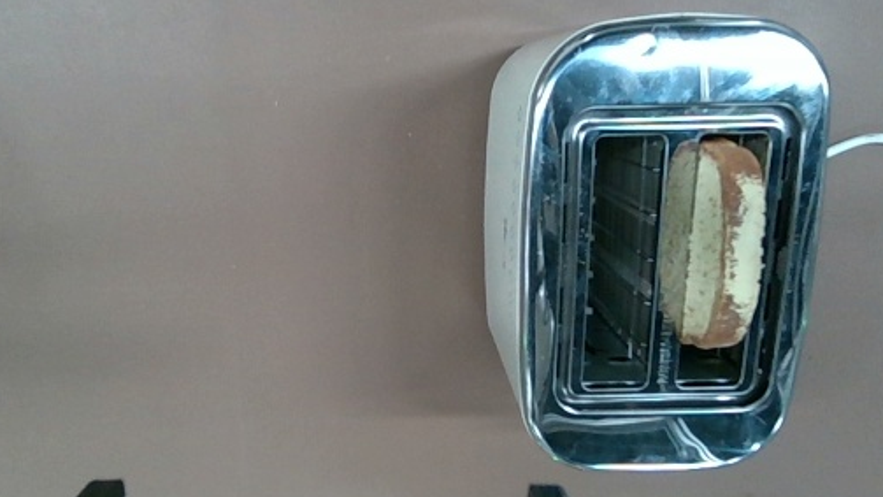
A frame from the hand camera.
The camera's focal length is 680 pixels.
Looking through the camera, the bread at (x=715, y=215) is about 31.7 centimetres away.
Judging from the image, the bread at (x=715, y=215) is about 10.2 centimetres long.
